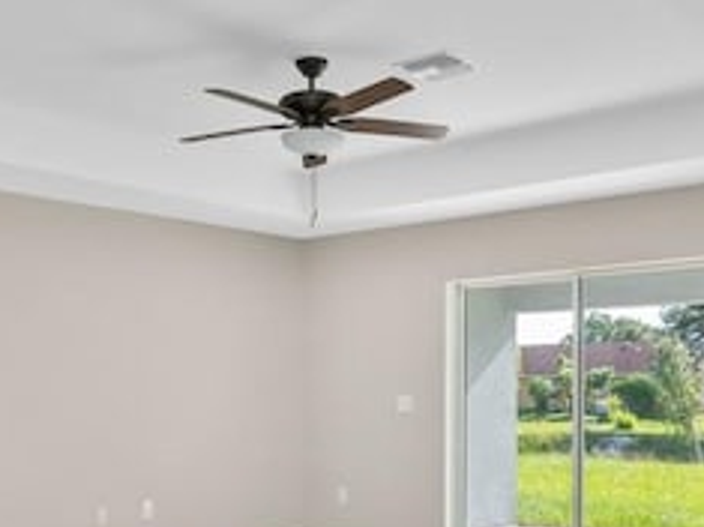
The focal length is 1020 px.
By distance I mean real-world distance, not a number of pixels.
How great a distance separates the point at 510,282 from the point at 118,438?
8.95ft

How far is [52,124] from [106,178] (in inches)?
16.4

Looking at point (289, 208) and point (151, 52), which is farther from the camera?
point (289, 208)

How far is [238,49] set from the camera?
4.42 meters

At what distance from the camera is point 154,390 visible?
260 inches

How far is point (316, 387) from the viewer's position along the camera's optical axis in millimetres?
7672

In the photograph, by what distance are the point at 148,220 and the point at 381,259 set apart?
5.64 feet

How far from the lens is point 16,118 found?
524 centimetres

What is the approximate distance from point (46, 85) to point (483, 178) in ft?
8.41

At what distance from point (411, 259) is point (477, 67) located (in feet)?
8.66

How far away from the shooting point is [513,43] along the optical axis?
4449mm

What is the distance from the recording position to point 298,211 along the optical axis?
22.4 feet

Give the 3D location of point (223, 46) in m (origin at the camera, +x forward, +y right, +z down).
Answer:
(4.38, -0.55, -0.89)

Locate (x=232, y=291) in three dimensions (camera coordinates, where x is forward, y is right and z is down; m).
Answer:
(7.21, -0.86, 0.21)

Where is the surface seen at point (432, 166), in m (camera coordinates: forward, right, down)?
(6.36, 0.47, -0.57)

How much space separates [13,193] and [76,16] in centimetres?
213

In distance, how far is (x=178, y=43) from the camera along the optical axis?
4.33 meters

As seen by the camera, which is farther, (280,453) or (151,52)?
(280,453)

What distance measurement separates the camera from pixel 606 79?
4.98 m

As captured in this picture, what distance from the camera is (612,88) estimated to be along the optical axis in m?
5.13
